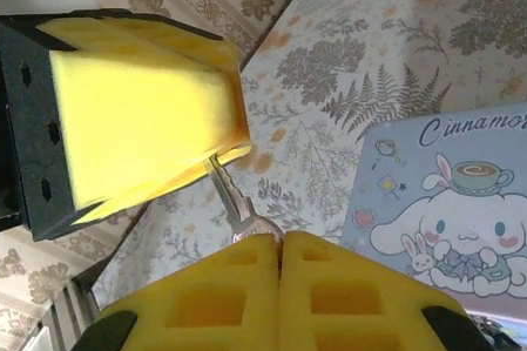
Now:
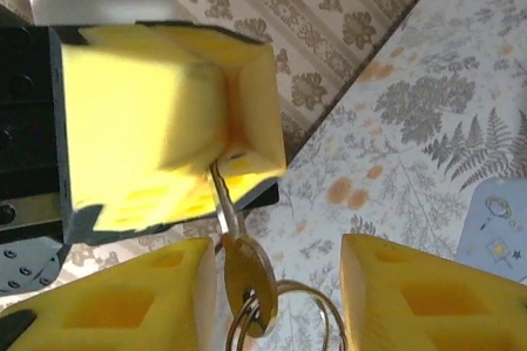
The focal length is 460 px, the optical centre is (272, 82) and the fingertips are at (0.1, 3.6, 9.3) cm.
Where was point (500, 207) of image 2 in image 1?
[387, 147]
